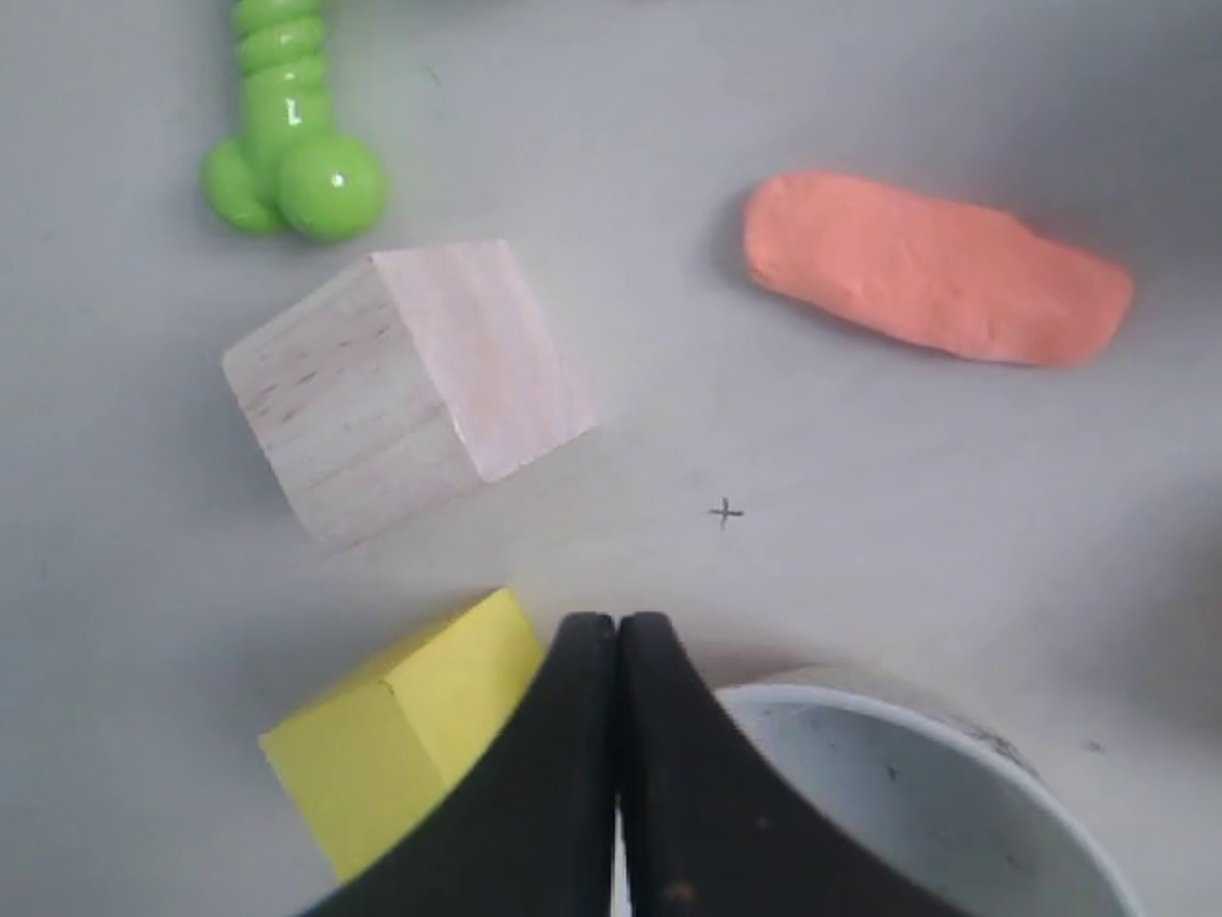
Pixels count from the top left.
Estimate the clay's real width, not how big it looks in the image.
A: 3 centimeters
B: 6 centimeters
A
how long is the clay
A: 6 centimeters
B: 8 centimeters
B
